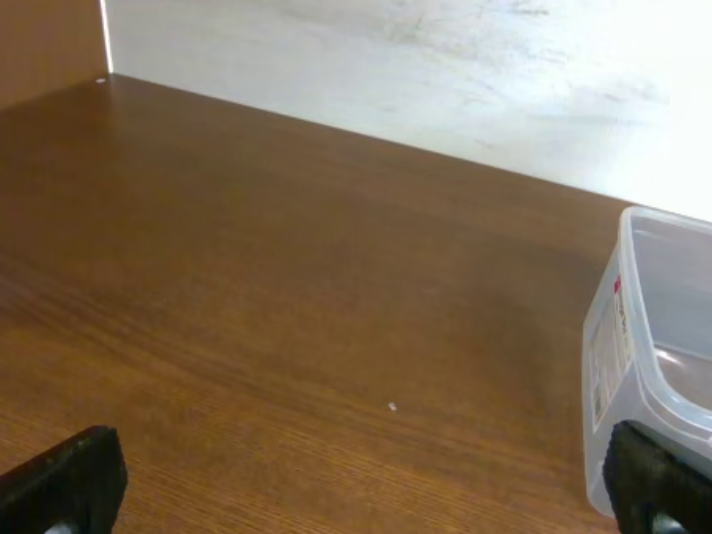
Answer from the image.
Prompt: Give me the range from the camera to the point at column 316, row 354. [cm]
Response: 33.2

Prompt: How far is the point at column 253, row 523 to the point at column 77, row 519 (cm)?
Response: 17.7

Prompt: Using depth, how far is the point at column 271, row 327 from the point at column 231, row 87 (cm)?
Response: 43.4

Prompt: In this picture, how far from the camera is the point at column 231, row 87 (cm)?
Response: 66.7

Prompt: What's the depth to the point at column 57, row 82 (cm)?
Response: 64.8

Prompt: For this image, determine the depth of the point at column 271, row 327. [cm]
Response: 34.8

